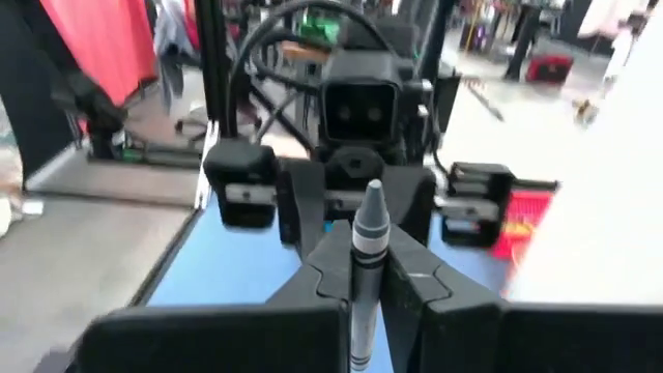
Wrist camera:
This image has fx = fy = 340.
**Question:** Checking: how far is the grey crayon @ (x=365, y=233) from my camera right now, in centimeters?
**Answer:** 8.2

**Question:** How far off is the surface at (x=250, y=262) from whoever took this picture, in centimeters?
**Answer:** 48.6

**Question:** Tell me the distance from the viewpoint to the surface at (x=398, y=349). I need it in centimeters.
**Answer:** 7.9

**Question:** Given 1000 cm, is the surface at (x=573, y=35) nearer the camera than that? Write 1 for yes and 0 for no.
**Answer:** 1

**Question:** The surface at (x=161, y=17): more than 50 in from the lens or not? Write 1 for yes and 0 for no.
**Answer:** 1

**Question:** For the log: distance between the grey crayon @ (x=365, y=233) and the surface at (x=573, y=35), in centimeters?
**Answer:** 568.8

